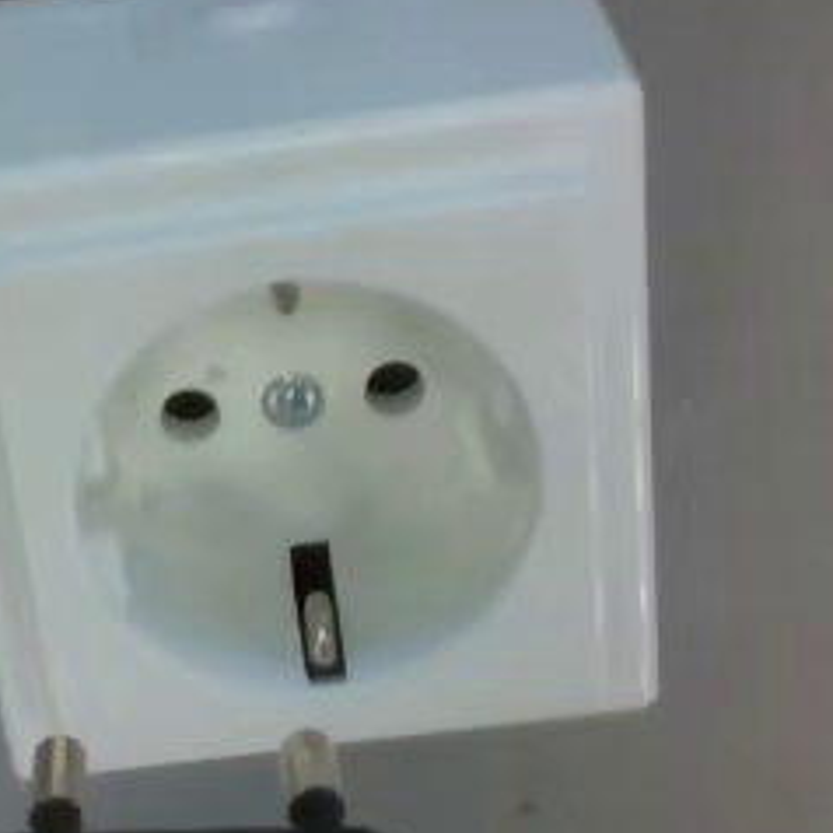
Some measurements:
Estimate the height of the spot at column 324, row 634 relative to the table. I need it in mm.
46 millimeters
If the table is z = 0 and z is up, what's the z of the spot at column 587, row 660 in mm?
50 millimeters
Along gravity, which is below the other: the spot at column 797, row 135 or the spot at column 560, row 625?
the spot at column 797, row 135
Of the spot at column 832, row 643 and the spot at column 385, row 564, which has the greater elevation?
the spot at column 385, row 564
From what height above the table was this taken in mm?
211 millimeters
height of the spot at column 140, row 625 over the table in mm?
49 millimeters
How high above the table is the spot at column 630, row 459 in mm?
50 millimeters
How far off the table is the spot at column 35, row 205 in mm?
47 millimeters
